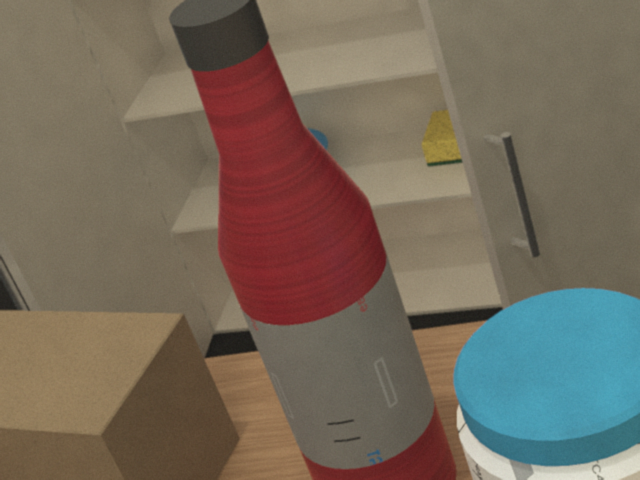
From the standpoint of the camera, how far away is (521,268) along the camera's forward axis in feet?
4.758

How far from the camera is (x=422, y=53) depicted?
67.54 inches

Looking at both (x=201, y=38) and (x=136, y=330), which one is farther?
(x=136, y=330)

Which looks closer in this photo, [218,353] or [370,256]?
[370,256]

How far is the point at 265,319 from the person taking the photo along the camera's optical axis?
0.470 m

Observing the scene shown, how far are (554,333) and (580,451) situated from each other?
48mm

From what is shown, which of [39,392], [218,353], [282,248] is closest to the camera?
[282,248]

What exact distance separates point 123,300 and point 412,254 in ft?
1.700

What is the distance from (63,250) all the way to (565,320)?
49.66 inches

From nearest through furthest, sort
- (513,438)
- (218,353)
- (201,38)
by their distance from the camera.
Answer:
(513,438)
(201,38)
(218,353)

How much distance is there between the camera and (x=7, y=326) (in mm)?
595

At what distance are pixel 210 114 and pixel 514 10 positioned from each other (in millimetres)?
948

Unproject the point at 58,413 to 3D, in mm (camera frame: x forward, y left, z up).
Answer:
(527, 108, -72)

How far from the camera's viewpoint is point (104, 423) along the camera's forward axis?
0.512 m

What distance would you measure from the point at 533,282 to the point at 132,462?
100.1 cm

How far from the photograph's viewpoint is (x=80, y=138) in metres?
1.702

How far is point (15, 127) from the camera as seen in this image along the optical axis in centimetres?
154.5

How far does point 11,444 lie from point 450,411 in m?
0.194

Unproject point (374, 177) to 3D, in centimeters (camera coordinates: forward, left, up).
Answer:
(188.5, -8.1, 9.3)

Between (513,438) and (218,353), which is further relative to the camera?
(218,353)

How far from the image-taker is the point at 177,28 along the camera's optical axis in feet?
1.385

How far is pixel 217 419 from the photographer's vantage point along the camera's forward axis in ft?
1.918

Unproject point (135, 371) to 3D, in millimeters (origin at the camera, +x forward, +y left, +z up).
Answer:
(535, 78, -55)
